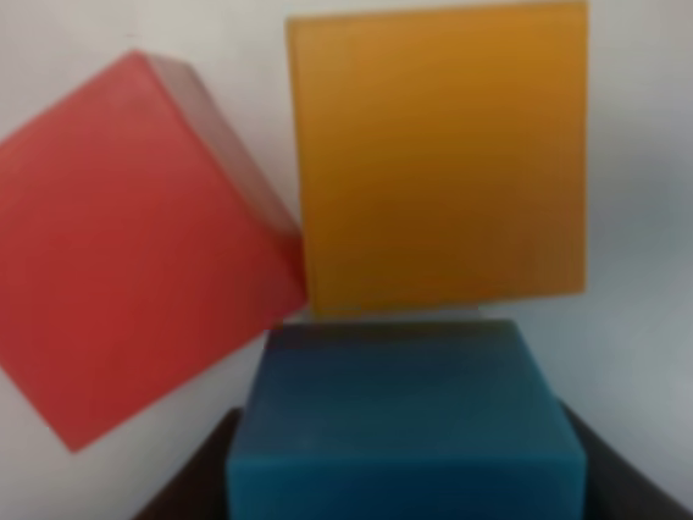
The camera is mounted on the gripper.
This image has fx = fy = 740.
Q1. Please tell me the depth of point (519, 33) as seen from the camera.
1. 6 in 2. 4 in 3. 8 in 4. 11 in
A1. 2.

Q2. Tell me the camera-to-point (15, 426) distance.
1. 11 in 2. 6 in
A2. 2.

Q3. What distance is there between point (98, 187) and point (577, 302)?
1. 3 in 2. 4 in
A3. 2.

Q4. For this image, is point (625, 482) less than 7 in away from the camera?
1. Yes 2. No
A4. 1.

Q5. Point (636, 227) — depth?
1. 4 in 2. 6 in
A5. 2.

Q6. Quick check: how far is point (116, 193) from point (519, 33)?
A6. 2 in

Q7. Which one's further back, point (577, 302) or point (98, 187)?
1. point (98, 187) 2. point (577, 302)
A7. 2.

